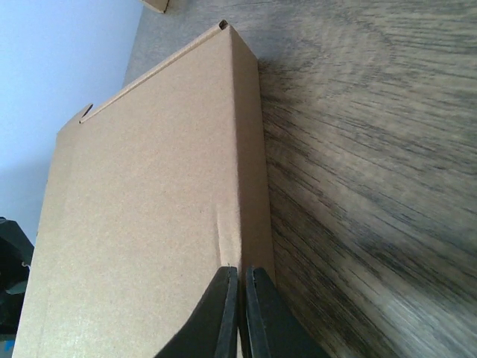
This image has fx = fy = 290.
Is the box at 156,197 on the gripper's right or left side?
left
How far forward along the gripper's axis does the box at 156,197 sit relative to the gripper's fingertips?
5.1 cm
